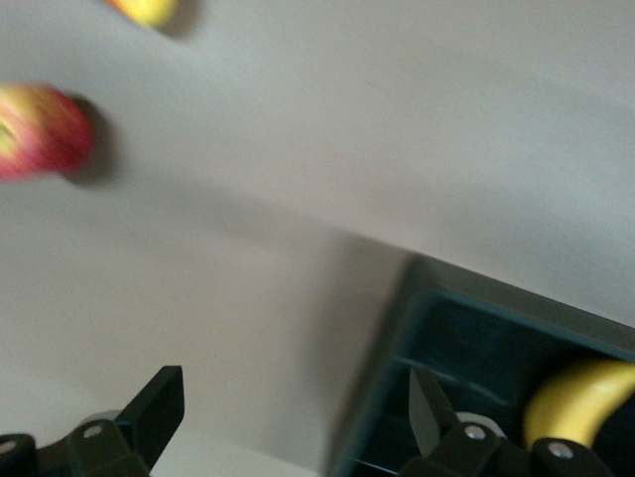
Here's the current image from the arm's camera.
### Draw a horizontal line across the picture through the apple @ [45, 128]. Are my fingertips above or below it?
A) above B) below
B) below

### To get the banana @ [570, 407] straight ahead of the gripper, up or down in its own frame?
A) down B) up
A) down

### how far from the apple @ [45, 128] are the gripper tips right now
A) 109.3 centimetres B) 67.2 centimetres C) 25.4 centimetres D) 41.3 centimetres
C) 25.4 centimetres

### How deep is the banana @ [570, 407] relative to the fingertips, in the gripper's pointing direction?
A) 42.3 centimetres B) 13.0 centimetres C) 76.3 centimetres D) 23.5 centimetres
B) 13.0 centimetres

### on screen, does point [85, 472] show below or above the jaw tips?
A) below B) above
A) below

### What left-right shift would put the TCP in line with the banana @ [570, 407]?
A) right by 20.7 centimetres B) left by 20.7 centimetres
A) right by 20.7 centimetres

